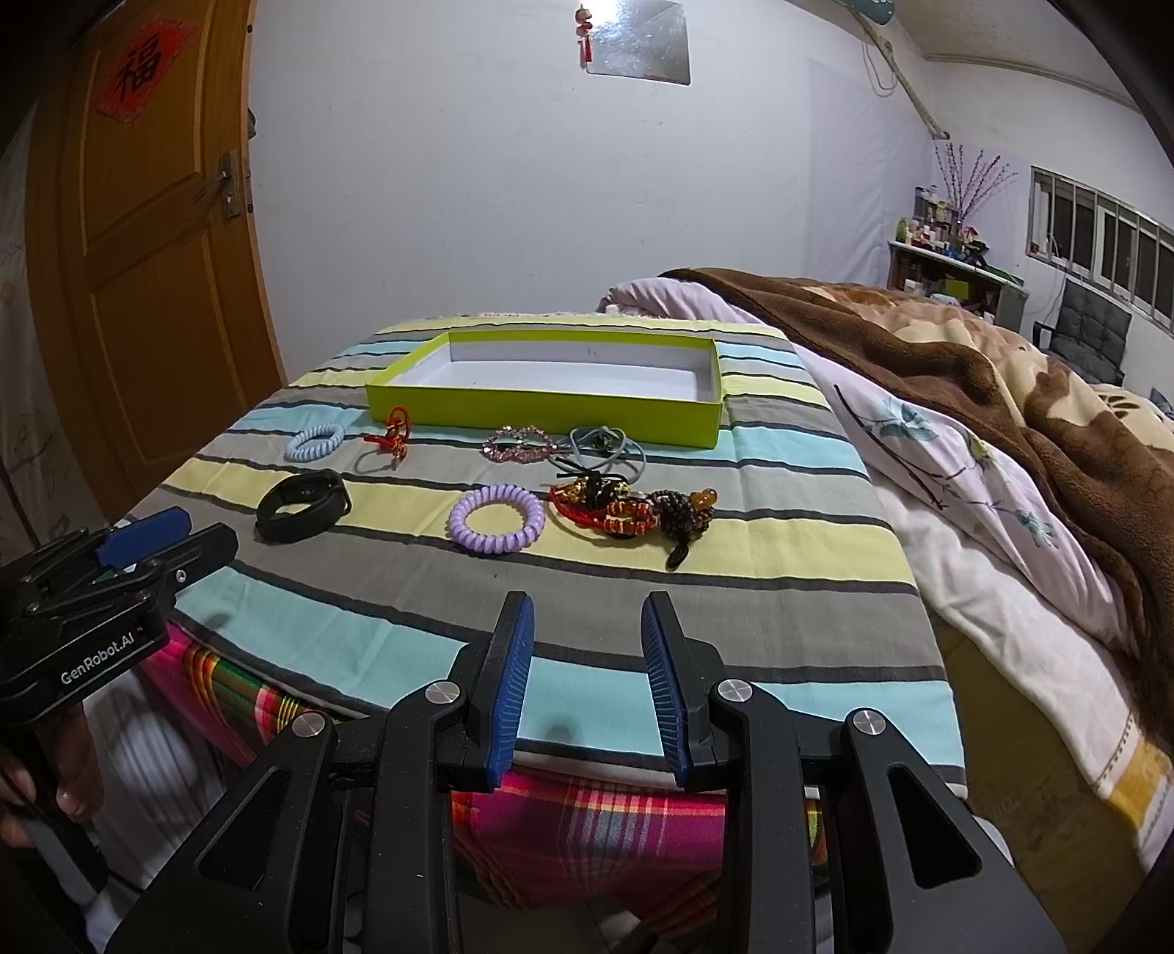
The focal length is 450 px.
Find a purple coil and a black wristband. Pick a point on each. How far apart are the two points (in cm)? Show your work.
Purple coil: pixel (475, 541), depth ≈ 22.2 cm
Black wristband: pixel (320, 488), depth ≈ 26.1 cm
Gap across the image ≈ 12.2 cm
Depth gap = 26.1 - 22.2 = 3.9 cm
Total distance = sqrt(gap across the image^2 + depth gap^2) = sqrt(12.2^2 + 3.9^2) = 12.8 cm
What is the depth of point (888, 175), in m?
1.49
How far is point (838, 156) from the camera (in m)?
1.38
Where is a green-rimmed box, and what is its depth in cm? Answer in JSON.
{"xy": [654, 385], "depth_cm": 38.4}
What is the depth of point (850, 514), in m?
0.23
